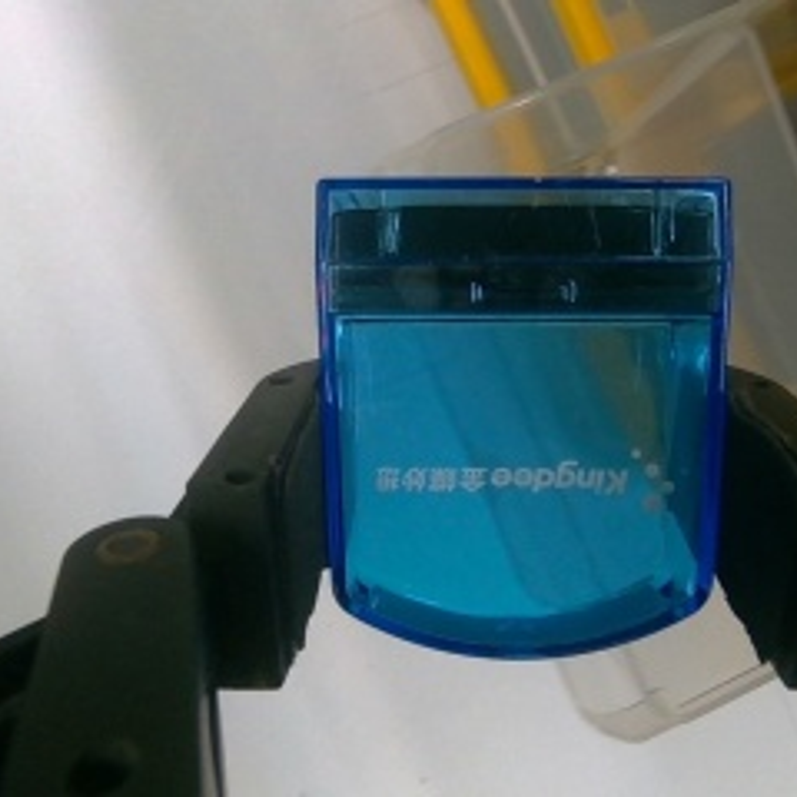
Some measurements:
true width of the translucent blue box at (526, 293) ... 48mm
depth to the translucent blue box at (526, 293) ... 85mm
